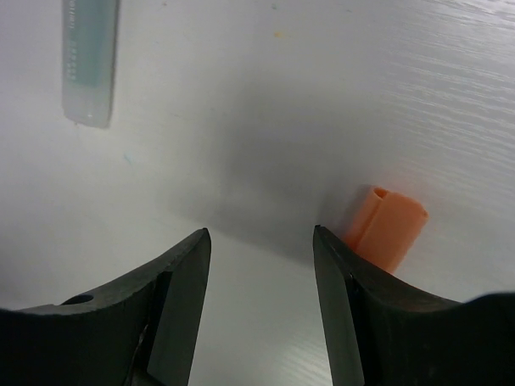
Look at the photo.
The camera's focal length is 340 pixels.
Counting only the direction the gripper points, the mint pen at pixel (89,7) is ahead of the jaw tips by 7.5 centimetres.
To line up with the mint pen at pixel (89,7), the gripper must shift left.
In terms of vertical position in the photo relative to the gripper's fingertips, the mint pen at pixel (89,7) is further up.
